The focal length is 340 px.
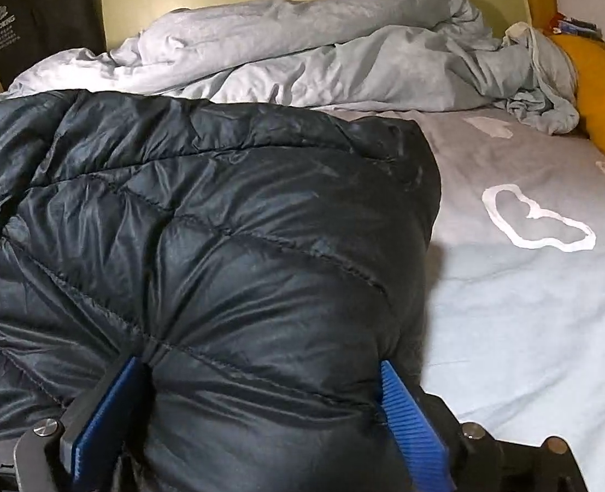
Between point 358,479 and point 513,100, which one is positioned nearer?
point 358,479

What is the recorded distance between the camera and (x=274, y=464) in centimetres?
7.6

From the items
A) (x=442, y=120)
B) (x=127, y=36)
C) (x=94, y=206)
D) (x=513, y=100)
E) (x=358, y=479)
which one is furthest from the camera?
(x=127, y=36)

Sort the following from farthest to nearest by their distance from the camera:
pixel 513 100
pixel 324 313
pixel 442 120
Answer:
pixel 513 100 → pixel 442 120 → pixel 324 313

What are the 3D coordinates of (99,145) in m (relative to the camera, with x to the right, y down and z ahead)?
(-0.093, -0.049, 0.133)

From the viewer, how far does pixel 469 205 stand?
12.26 inches

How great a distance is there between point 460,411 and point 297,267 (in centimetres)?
12.5

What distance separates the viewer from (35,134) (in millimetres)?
130

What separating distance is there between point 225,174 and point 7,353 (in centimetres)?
13.5

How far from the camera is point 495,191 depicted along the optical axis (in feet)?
1.081

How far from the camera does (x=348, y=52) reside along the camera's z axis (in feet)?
1.974

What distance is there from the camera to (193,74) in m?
0.614

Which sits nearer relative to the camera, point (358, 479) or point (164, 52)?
point (358, 479)

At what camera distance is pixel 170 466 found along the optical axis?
7.9 centimetres

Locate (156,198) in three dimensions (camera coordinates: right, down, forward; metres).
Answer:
(-0.058, -0.020, 0.127)

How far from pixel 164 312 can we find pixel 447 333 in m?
0.166

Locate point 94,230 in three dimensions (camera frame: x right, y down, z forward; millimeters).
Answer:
(-84, -8, 119)

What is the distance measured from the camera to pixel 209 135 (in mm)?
139

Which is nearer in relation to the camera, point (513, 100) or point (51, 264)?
point (51, 264)

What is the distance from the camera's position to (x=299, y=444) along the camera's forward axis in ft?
0.259

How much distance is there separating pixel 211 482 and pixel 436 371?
0.141 m

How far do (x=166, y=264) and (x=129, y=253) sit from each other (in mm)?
17

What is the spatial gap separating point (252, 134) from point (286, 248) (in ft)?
0.192
